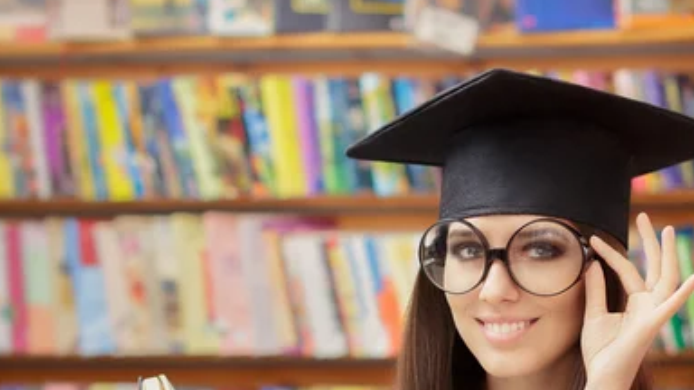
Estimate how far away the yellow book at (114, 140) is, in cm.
262.9
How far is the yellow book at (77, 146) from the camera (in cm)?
263.7
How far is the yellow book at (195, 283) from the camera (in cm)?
262.1
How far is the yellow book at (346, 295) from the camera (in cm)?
258.8
